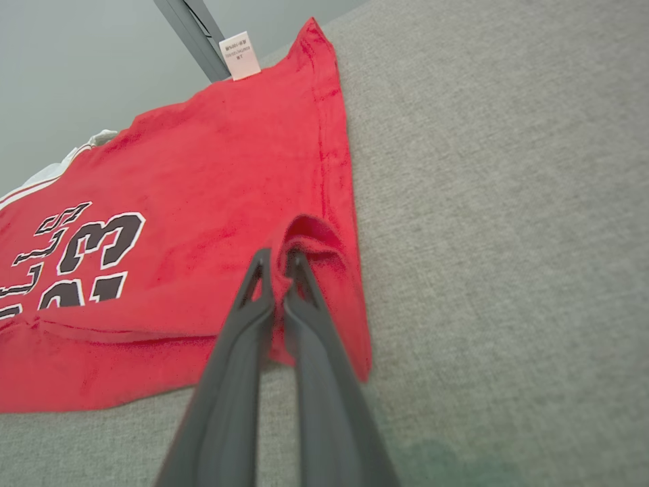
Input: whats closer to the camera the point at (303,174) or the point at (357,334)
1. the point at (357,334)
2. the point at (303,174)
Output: 1.
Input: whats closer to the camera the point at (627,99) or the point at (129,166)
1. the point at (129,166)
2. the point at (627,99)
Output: 2.
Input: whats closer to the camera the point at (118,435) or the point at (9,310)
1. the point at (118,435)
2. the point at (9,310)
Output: 1.
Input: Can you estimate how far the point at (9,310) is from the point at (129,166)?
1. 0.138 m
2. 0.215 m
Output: 1.
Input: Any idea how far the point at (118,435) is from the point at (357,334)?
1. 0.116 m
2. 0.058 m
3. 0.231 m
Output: 1.
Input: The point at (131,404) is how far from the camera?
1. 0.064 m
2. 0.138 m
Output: 2.
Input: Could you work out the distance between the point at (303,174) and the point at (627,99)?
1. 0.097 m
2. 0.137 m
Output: 2.
